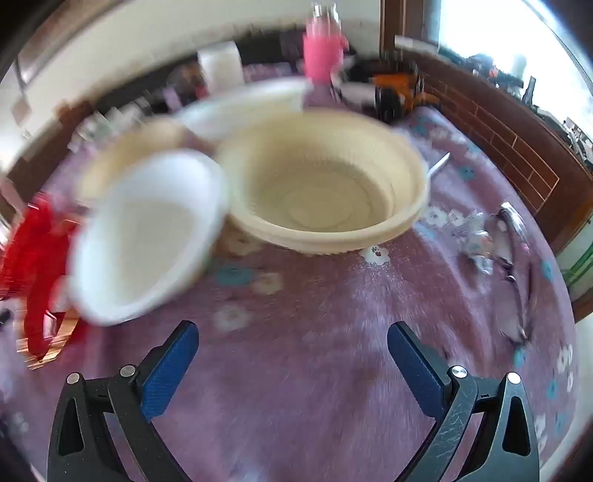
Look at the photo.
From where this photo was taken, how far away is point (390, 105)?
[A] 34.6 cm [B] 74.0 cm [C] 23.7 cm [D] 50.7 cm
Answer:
[C]
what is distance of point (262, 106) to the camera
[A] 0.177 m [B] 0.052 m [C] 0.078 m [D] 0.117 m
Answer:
[A]
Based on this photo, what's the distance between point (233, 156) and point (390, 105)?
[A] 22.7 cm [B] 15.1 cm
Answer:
[A]
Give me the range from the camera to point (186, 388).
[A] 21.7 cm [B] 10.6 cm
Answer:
[B]
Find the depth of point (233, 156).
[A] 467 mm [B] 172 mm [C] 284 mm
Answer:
[B]
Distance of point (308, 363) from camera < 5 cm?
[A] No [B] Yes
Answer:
[A]
